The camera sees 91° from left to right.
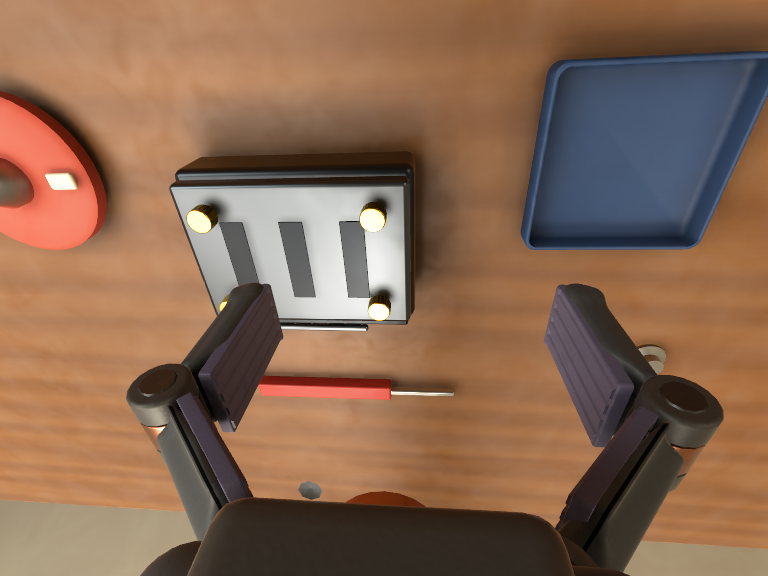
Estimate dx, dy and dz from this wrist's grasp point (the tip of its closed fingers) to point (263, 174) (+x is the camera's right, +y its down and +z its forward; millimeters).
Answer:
(-87, -81, 108)

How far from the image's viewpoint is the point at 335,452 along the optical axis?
1.571 feet

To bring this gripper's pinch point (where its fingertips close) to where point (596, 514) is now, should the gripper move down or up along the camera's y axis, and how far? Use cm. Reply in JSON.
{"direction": "down", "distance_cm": 3.2}

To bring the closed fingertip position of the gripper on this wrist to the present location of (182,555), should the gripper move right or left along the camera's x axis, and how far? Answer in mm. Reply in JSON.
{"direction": "left", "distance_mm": 36}

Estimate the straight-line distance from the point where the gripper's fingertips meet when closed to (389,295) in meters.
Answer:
0.138

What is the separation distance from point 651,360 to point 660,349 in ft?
0.051

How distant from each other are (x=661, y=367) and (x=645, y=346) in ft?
0.073

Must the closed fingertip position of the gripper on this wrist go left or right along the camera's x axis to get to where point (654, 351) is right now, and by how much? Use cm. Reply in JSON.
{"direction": "right", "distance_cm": 23.5}

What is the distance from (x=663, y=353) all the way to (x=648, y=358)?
17mm

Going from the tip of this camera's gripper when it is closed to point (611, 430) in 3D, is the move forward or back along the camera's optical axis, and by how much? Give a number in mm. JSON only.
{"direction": "back", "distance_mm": 39}

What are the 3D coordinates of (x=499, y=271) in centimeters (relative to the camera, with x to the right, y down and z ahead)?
(9.6, -1.4, 31.5)

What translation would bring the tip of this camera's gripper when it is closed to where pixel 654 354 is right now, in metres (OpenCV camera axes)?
(0.235, 0.052, 0.207)

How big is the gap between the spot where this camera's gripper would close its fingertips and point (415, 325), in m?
0.221

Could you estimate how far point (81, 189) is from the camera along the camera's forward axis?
282mm

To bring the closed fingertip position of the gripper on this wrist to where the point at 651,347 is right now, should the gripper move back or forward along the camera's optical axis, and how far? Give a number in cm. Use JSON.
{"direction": "forward", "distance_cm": 20.6}

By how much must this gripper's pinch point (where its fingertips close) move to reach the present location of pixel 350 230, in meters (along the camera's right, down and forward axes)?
(-0.031, -0.045, 0.109)

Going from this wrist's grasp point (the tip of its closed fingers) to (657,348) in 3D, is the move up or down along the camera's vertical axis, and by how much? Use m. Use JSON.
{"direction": "down", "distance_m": 0.046}

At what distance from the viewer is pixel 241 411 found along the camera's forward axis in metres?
0.112

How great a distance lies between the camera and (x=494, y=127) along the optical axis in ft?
0.833

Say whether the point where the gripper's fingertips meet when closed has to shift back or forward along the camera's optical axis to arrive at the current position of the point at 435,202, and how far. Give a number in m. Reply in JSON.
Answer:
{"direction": "forward", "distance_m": 0.150}
